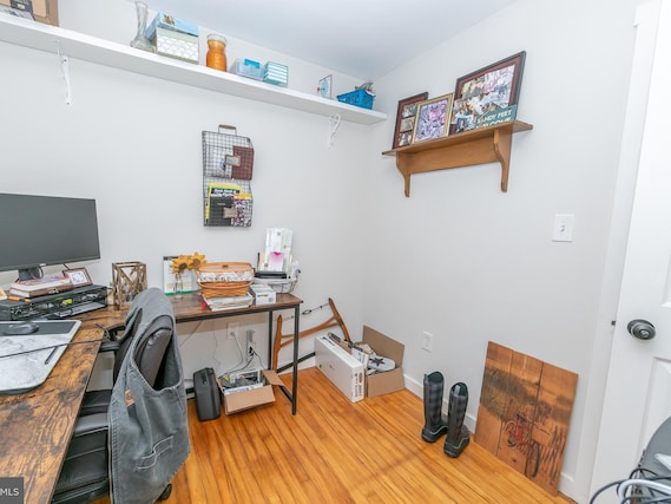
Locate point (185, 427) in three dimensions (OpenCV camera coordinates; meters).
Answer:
(-0.53, 0.61, 1.05)

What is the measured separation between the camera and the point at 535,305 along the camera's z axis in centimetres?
167

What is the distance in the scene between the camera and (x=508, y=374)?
1740mm

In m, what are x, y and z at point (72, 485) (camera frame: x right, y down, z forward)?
(-0.76, 0.68, 0.86)

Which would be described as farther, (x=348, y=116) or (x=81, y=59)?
(x=348, y=116)

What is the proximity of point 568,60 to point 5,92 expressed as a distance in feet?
9.01

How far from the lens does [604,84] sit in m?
1.42

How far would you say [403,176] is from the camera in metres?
2.32

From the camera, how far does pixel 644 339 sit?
4.05 ft

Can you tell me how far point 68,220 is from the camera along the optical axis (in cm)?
151

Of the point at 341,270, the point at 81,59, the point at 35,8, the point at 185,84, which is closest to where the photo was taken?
the point at 35,8

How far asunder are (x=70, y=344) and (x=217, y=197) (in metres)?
1.20

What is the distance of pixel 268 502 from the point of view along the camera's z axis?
1401mm

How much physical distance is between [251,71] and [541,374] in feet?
7.69

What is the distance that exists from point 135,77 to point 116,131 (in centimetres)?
34

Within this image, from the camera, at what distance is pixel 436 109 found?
6.69ft

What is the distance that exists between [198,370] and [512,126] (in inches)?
94.8

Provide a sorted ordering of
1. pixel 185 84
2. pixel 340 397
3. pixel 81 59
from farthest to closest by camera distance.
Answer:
1. pixel 340 397
2. pixel 185 84
3. pixel 81 59

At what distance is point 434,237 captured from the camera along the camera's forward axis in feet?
7.12

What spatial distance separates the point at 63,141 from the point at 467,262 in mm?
2423

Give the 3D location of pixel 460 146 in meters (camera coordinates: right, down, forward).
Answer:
(0.76, -0.65, 1.95)

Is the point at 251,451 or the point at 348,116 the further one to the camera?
the point at 348,116

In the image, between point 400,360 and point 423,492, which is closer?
point 423,492
